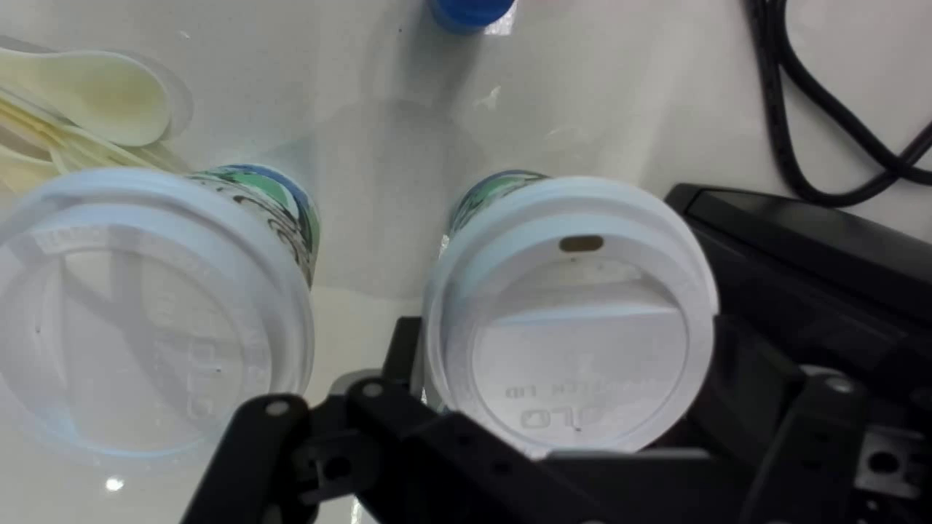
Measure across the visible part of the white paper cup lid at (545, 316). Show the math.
True span ≈ 8.3 cm
Edges: (426, 315), (713, 319)
Span in pixels = √((713 - 426)² + (319 - 315)²) = 287 px
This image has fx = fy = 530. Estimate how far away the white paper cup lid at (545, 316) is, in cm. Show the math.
Depth = focal length × true span / span in pixels = 530 × 8.3 / 287 = 15.3 cm
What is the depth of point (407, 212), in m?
0.262
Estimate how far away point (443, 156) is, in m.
0.253
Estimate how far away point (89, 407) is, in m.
0.145
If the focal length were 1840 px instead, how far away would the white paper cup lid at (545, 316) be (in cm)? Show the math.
Depth = focal length × true span / span in pixels = 1840 × 8.3 / 287 = 53.2 cm
